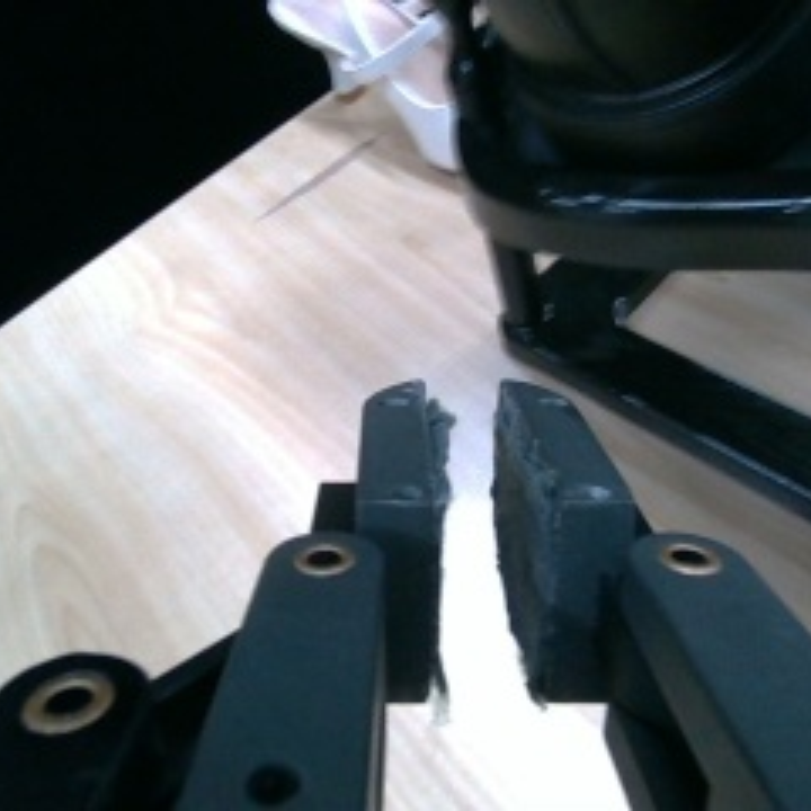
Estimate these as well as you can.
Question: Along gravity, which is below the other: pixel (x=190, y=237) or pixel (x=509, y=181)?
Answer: Pixel (x=190, y=237) is lower.

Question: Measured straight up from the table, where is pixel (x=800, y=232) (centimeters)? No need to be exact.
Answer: It's 10 centimeters up.

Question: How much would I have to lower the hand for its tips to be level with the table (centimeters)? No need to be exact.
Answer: The drop is 14 centimeters.

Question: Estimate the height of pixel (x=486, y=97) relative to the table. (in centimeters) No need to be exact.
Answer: Its height is 11 centimeters.

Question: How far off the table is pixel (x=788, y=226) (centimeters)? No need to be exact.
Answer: It's 11 centimeters up.

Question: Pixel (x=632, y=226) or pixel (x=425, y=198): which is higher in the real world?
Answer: Pixel (x=632, y=226) is higher.

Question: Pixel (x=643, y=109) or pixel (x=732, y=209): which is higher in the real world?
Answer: It's pixel (x=643, y=109).

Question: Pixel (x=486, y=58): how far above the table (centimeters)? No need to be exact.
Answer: It's 12 centimeters up.

